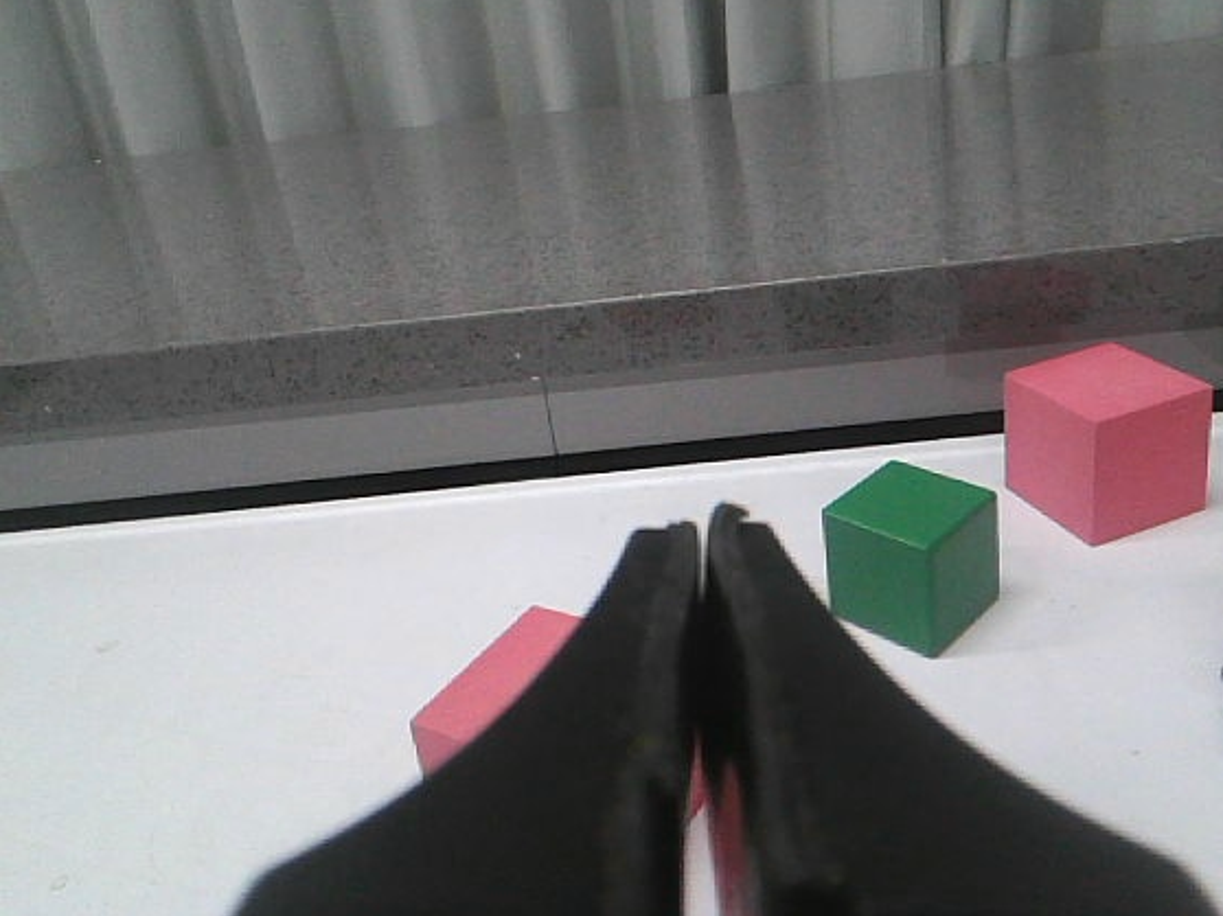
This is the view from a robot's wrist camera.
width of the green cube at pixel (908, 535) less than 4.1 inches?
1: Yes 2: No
1

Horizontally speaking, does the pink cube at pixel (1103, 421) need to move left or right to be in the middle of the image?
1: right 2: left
2

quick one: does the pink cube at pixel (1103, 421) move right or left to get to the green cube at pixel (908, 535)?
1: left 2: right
1

